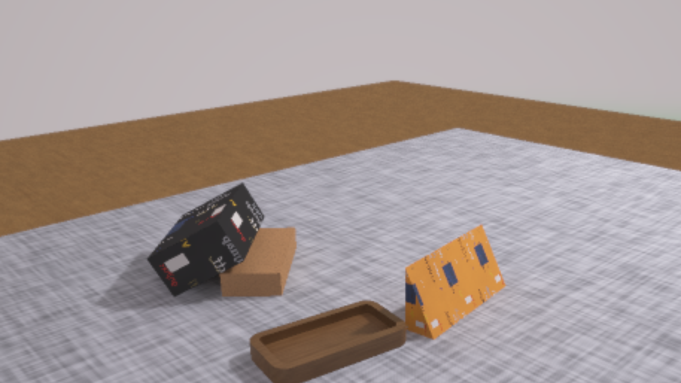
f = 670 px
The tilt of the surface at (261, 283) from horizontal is 90°.
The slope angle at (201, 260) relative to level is 90°.
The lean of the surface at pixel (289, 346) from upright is 89°.
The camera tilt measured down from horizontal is 18°.
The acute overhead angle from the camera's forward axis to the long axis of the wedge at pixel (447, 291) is 41°.
